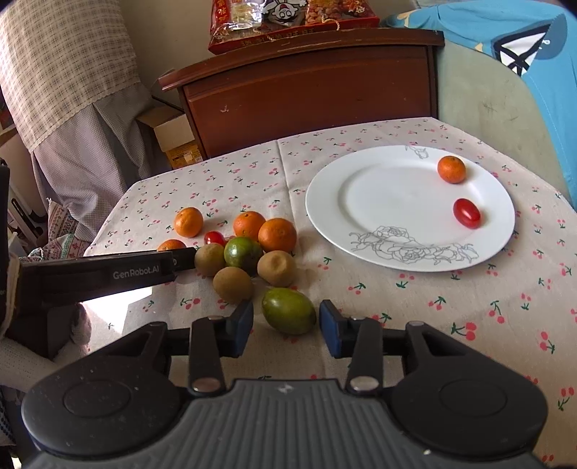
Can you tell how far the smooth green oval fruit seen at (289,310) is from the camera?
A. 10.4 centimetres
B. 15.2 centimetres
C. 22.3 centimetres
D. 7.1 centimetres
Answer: B
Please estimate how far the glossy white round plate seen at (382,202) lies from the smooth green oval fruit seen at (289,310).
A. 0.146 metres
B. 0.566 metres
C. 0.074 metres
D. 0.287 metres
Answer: A
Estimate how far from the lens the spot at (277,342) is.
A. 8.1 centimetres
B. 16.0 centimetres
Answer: B
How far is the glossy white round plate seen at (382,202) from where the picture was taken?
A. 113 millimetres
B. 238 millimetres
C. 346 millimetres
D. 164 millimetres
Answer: B
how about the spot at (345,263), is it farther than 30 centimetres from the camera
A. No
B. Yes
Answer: A
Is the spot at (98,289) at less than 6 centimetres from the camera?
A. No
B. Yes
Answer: A
